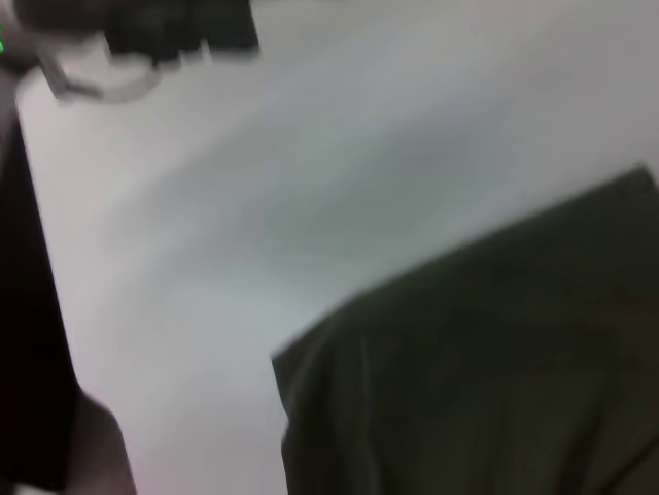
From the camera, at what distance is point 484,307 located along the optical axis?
0.363 metres

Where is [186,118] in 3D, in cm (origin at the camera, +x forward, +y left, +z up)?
(56.7, 13.5, 11.8)

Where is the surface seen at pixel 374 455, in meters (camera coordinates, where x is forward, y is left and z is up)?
(0.348, -0.021, -0.114)

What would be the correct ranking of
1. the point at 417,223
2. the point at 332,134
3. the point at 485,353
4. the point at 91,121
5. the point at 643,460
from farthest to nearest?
1. the point at 91,121
2. the point at 332,134
3. the point at 417,223
4. the point at 485,353
5. the point at 643,460

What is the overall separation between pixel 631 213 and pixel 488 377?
125 millimetres

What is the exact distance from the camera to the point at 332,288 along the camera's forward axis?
415mm

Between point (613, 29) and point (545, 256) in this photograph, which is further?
point (613, 29)

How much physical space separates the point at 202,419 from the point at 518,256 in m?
0.225

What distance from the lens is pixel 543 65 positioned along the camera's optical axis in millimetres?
437

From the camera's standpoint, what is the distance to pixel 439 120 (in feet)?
1.471

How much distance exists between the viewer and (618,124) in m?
0.390

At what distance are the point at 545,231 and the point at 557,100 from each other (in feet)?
0.331

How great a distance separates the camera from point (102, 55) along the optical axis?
673mm

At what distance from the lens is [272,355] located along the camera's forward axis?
16.23 inches

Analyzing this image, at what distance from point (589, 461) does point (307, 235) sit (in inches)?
9.10

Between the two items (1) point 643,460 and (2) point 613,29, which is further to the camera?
(2) point 613,29

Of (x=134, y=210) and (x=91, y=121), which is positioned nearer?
(x=134, y=210)

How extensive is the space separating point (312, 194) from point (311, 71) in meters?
0.131

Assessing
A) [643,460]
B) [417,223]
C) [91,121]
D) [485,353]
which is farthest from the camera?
[91,121]

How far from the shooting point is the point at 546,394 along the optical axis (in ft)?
1.073

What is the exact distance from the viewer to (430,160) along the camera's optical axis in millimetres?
433

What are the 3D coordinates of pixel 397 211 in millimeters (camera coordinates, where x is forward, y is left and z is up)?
(422, -42, 25)

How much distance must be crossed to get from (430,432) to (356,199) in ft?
0.569
